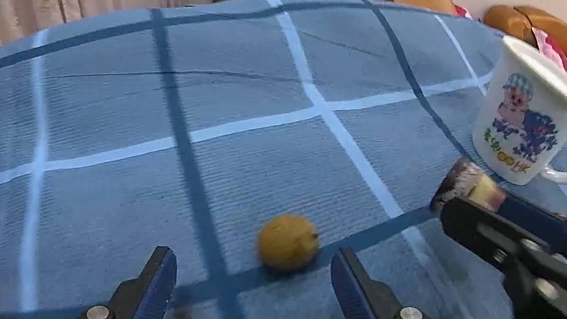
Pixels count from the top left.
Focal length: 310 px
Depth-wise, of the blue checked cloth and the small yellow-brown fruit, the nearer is the small yellow-brown fruit.
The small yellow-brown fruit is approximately 3 cm in width.
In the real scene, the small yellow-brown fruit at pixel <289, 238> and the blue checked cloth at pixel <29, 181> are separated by 17 cm, point to point.
